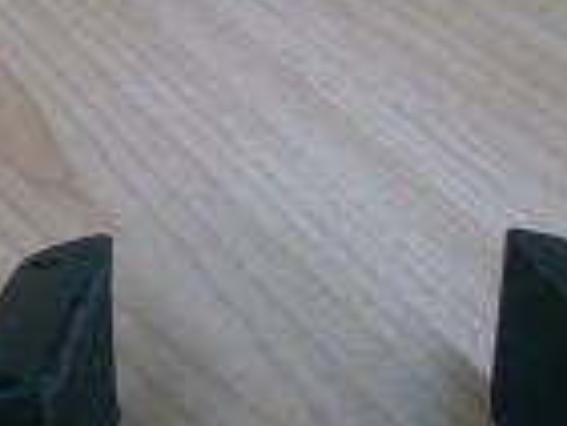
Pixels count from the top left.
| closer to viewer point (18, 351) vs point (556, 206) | point (18, 351) |
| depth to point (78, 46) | 0.139 metres |
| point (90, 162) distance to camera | 0.127 metres |
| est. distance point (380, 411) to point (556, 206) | 0.041 metres |
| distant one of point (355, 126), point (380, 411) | point (355, 126) |
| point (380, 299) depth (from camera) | 0.117 metres |
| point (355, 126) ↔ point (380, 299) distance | 0.029 metres |
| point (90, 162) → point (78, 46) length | 0.023 metres |
